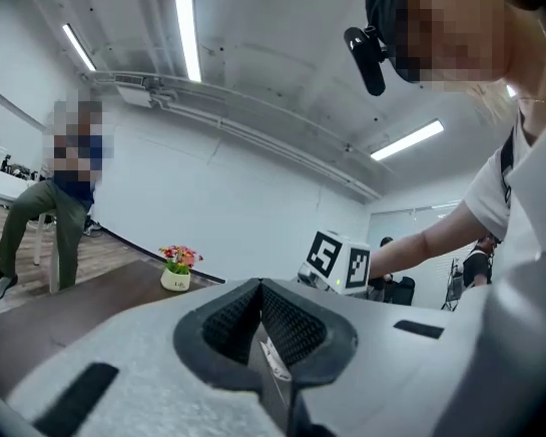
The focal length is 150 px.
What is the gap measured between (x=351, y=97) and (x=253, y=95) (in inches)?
74.74

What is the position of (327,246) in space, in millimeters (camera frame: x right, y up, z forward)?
(77, -39, 209)

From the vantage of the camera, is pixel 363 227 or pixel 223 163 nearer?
pixel 223 163

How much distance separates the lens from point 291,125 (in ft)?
9.75

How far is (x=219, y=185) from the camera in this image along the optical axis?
2.70 meters

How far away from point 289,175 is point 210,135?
1.87 m

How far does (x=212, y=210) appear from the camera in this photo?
104.34 inches

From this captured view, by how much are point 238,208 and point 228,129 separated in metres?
1.49

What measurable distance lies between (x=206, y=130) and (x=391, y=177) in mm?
4247

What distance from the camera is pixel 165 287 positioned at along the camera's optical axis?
0.52 meters

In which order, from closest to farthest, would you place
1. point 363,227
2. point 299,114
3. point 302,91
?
point 302,91, point 299,114, point 363,227

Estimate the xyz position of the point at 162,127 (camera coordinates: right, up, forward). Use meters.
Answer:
(-2.337, 1.931, 2.377)

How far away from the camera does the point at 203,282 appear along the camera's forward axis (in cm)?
237.8

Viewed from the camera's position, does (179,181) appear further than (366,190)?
No

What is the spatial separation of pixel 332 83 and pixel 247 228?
299.6 centimetres

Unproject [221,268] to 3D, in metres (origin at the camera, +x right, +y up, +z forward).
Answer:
(-0.940, -0.945, 2.663)

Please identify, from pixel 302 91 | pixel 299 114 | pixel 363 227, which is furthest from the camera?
pixel 363 227

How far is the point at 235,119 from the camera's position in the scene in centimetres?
267.4

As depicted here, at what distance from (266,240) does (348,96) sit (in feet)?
9.99

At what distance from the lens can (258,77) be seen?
81.83 inches

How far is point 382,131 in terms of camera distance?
2287mm

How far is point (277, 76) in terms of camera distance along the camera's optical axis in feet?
6.59

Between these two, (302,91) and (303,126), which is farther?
(303,126)
